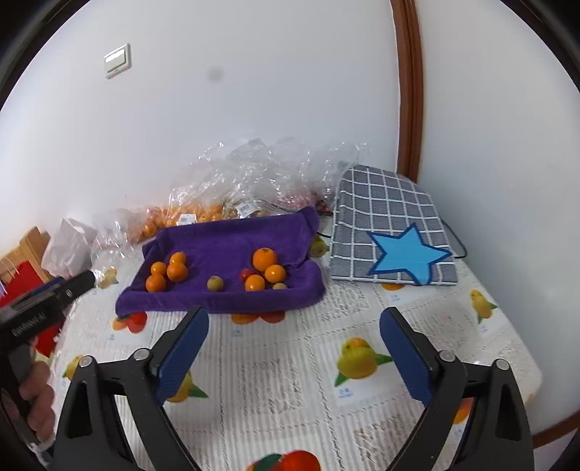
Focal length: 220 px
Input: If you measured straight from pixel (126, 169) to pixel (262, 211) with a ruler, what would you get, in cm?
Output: 45.5 centimetres.
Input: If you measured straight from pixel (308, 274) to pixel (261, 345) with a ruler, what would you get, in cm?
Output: 12.7 centimetres.
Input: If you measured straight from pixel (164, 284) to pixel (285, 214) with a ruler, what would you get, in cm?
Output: 28.0 centimetres.
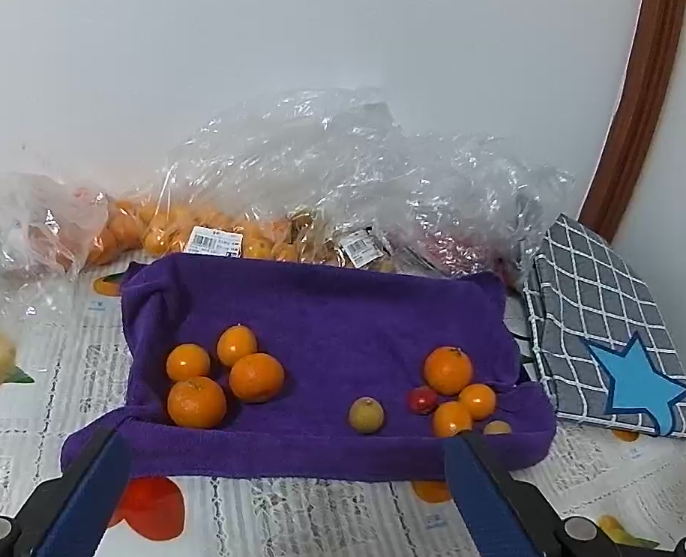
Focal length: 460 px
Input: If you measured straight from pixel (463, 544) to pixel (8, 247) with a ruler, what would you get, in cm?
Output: 45.9 centimetres.
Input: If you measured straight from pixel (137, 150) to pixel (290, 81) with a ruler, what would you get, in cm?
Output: 19.9 centimetres.
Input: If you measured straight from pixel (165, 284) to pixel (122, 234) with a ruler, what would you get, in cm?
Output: 13.7 centimetres.
